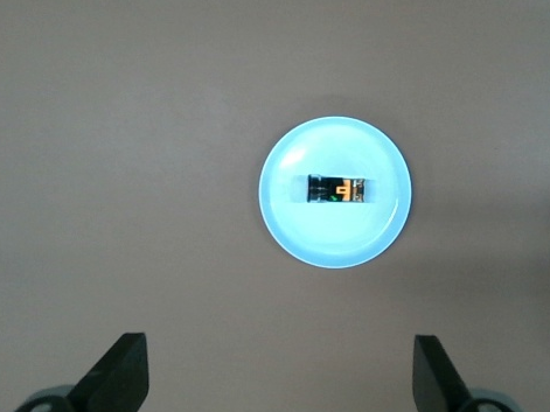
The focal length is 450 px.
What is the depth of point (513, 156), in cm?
55.6
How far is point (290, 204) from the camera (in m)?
0.571
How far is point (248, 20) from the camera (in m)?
0.571
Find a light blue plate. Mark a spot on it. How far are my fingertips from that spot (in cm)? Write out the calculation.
Where the fingertips would meet: at (280, 360), depth ~ 16.4 cm
Light blue plate: at (329, 234), depth ~ 56.9 cm
Ahead = object depth - fingertip depth = 56.9 - 16.4 = 40.5 cm
Right of the fingertips ~ 3.7 cm
Down from the fingertips ~ -0.6 cm
Distance = sqrt(ahead**2 + right**2 + down**2) = sqrt(40.5**2 + 3.7**2 + (-0.6)**2) = 40.7 cm
